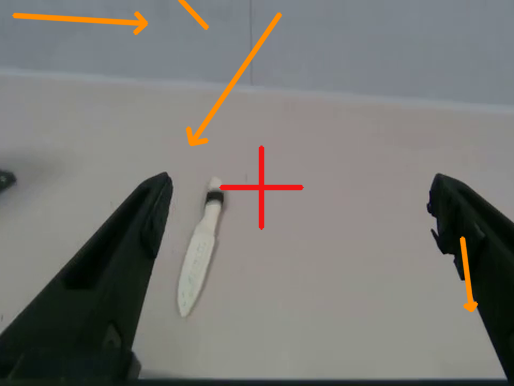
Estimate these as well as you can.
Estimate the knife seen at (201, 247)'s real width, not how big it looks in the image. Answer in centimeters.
2.8 centimetres

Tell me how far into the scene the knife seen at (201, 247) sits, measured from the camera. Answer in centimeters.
37.5 centimetres

